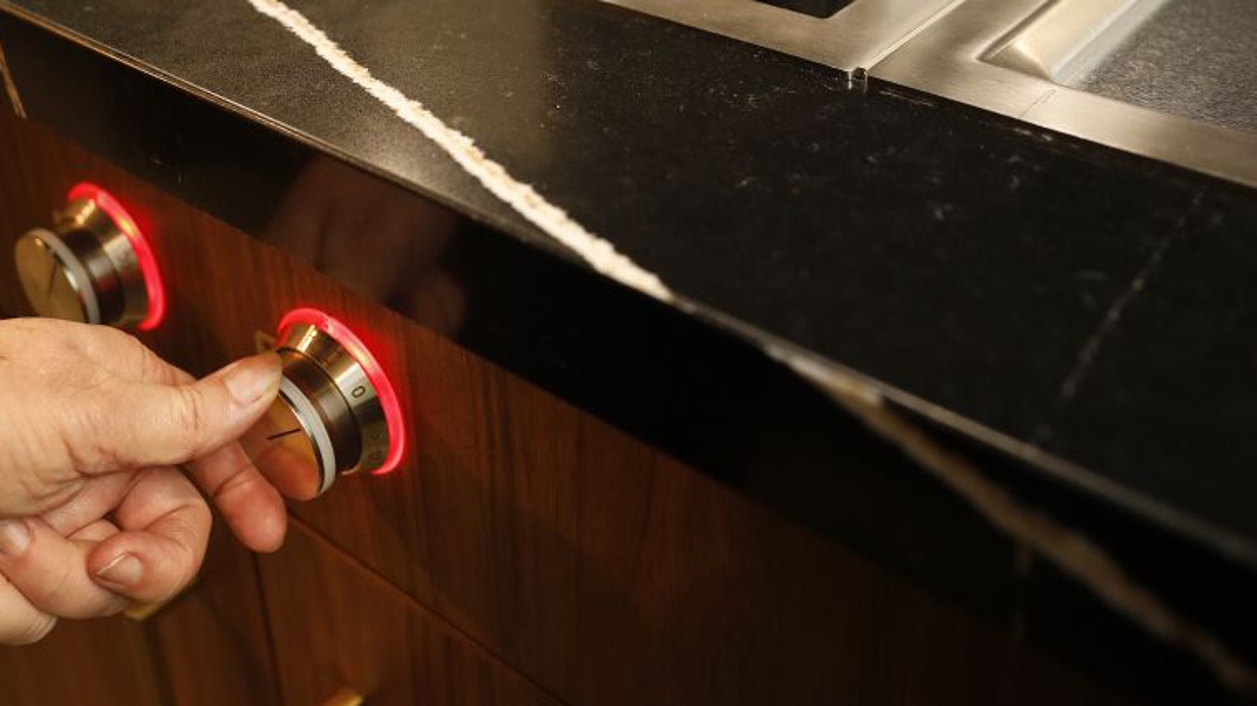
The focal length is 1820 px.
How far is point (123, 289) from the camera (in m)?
0.70
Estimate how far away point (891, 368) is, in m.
0.46
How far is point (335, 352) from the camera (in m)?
0.62
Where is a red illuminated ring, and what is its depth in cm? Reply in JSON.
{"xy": [367, 368], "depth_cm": 62.1}
